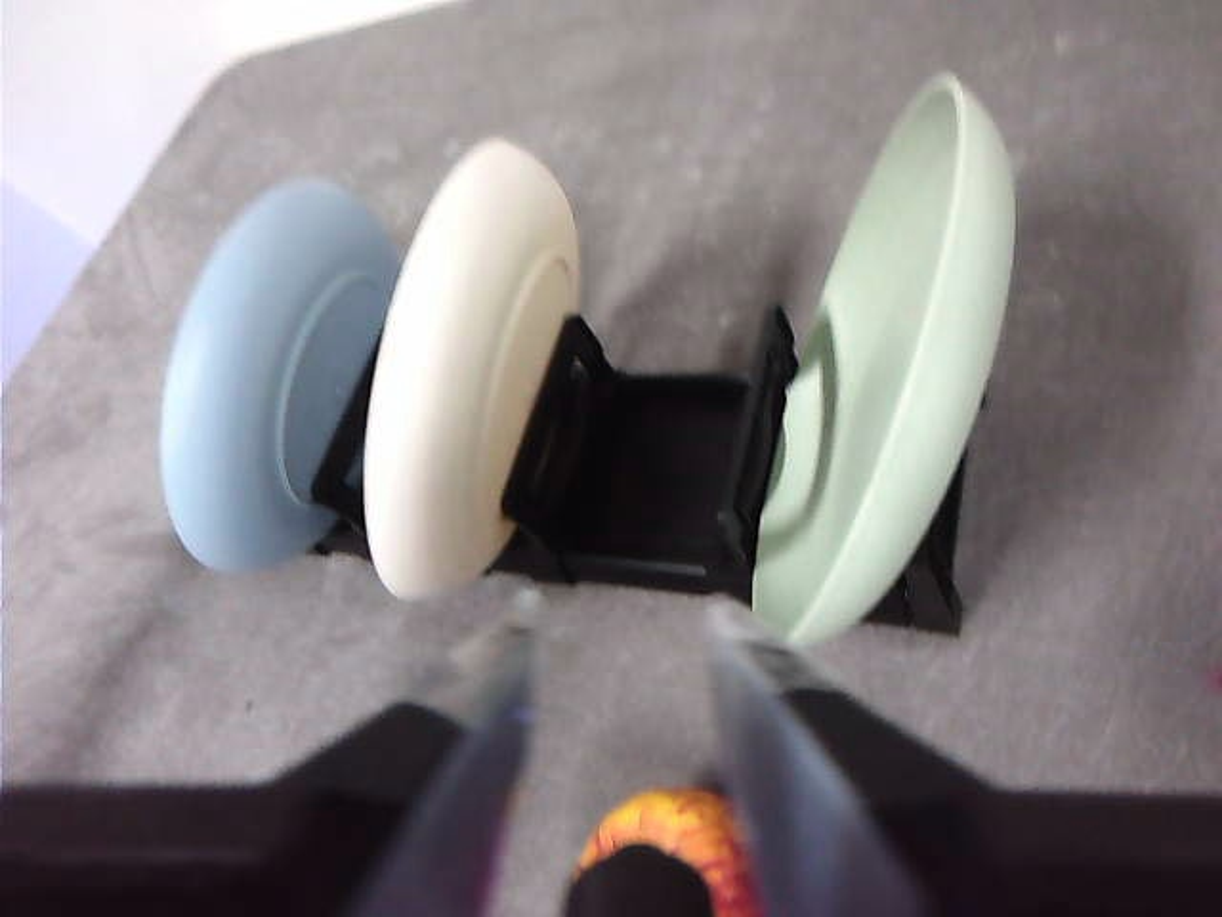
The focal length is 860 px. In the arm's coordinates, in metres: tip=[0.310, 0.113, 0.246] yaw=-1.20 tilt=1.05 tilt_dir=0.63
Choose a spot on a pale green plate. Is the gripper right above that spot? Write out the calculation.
Pale green plate: pixel (846, 545)
Where the gripper would land: (874, 881)
Offset right in the picture ≈ 0.026 m, after correcting for the viewing angle (in raw pixels, the point is left of the landing spot)
Offset up in the picture ≈ 0.053 m
Picture right, in the arm's axes = (cos(yaw), sin(yaw)) = (cos(-1.20), sin(-1.20)) = (0.362, -0.932)
Picture up, in the arm's axes = (-sin(yaw), cos(yaw)) = (0.932, 0.362)
Move = offset right × picture right + offset up × picture up = 0.026 × (0.362, -0.932) + 0.053 × (0.932, 0.362) = (0.059, -0.005) m
Goal = tip + move = (0.310, 0.113) + (0.059, -0.005) = (0.369, 0.108) m
Distance to move = √(0.059² + (-0.005)²) = 0.059 m
Lined up (within 0.02 m)? 0.059 ≥ 0.02, so no
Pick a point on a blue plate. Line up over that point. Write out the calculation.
Blue plate: pixel (287, 310)
Where the gripper would land: (874, 881)
Offset right in the picture ≈ -0.192 m
Offset up in the picture ≈ 0.210 m
Picture right, in the arm's axes = (cos(yaw), sin(yaw)) = (cos(-1.20), sin(-1.20)) = (0.362, -0.932)
Picture up, in the arm's axes = (-sin(yaw), cos(yaw)) = (0.932, 0.362)
Move = offset right × picture right + offset up × picture up = -0.192 × (0.362, -0.932) + 0.210 × (0.932, 0.362) = (0.126, 0.255) m
Goal = tip + move = (0.310, 0.113) + (0.126, 0.255) = (0.436, 0.368) m
Distance to move = √(0.126² + 0.255²) = 0.284 m
Already lined up (within 0.02 m)? 0.284 ≥ 0.02, so no
